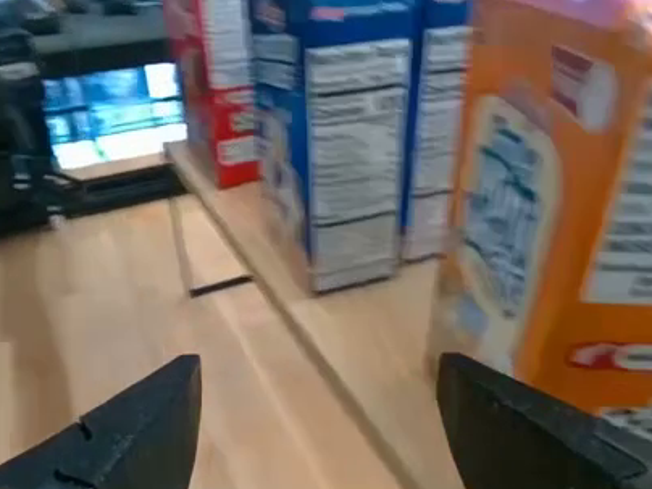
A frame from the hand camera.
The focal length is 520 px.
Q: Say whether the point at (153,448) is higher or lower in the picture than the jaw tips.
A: lower
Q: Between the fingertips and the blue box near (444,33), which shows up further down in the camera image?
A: the fingertips
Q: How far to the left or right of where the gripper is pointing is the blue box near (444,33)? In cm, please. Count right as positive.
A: 4.9
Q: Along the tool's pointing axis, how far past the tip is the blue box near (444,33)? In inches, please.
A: 4.3
